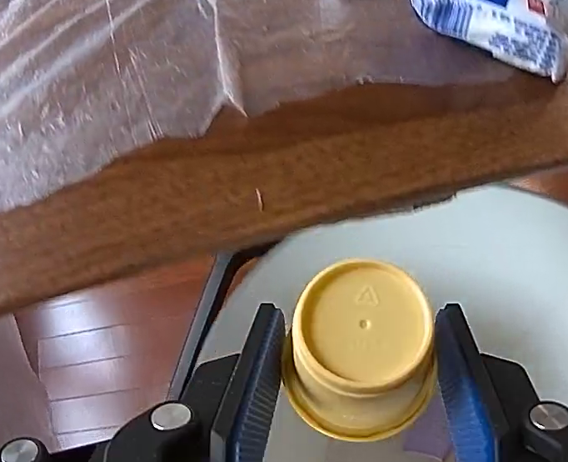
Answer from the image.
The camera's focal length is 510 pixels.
- I'm trying to figure out if pixel column 453, row 100 or pixel column 126, row 29 is closer to the camera. Which?
A. pixel column 453, row 100
B. pixel column 126, row 29
- A
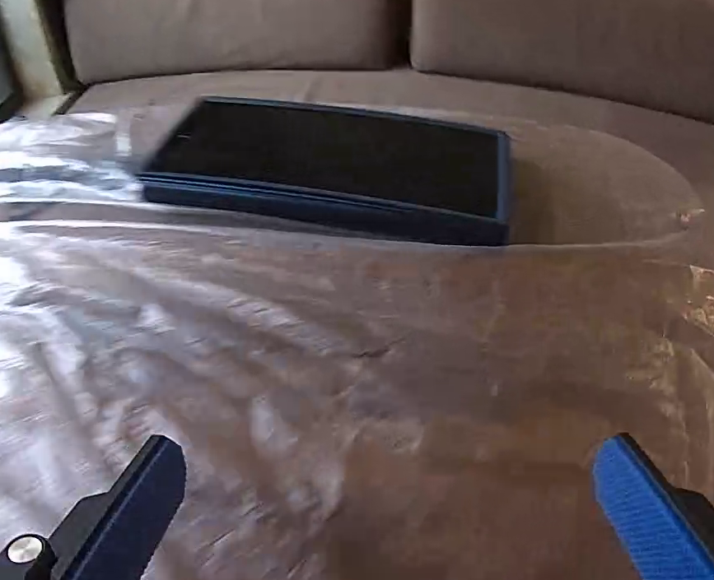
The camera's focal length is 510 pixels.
- I'm trying to figure out if pixel column 305, row 76 or pixel column 469, row 449 is closer to the camera. Which?
A. pixel column 469, row 449
B. pixel column 305, row 76
- A
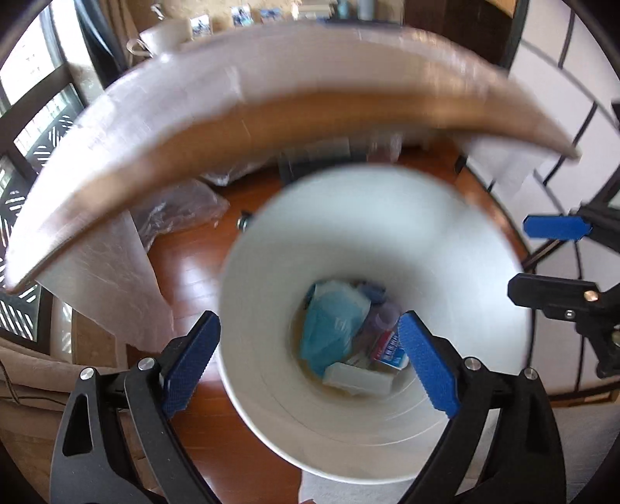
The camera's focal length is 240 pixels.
- I'm trying to figure out if pixel column 475, row 275 or pixel column 359, row 62 is closer to the camera. Which?
A. pixel column 359, row 62
B. pixel column 475, row 275
- A
